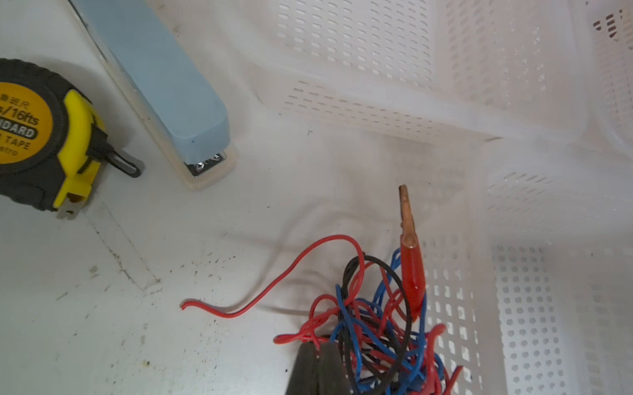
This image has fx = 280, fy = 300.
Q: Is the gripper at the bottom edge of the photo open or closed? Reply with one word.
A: Closed
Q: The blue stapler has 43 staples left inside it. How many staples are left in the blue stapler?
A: 43 staples
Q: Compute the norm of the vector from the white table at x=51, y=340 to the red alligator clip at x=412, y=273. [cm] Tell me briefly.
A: I get 20.8 cm.
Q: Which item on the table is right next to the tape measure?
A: The blue stapler
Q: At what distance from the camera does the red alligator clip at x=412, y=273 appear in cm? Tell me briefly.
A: Around 14.8 cm.
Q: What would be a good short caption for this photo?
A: Tangled wires and tools on a white table
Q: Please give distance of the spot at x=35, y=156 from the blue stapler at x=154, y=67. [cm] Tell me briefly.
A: Close to 7.5 cm.
